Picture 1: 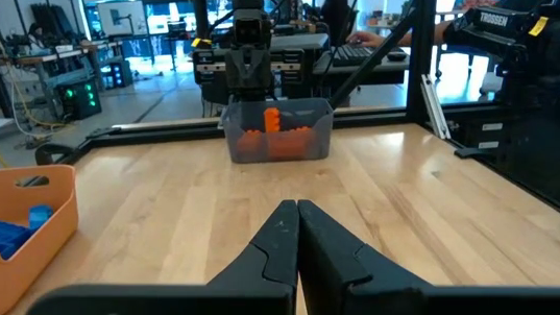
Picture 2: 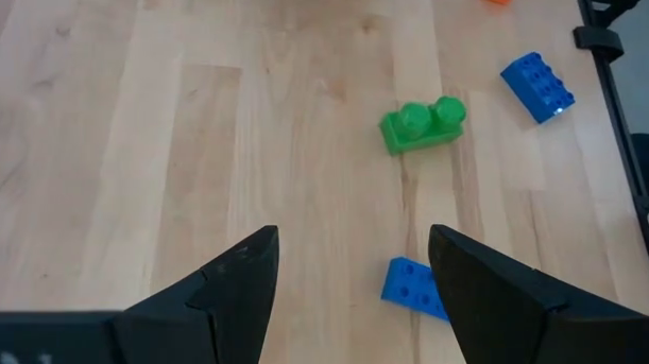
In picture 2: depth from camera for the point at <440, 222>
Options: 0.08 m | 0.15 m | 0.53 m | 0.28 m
0.28 m
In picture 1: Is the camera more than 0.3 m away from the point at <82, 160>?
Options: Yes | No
Yes
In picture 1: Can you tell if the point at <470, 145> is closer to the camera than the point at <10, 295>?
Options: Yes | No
No
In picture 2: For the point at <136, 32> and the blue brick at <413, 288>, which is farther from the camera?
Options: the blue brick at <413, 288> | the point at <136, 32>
the point at <136, 32>
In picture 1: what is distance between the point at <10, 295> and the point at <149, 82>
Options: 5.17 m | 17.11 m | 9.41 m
5.17 m
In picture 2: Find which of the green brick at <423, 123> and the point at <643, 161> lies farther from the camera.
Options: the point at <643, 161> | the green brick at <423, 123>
the point at <643, 161>
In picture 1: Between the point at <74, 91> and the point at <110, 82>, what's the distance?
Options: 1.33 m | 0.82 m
0.82 m
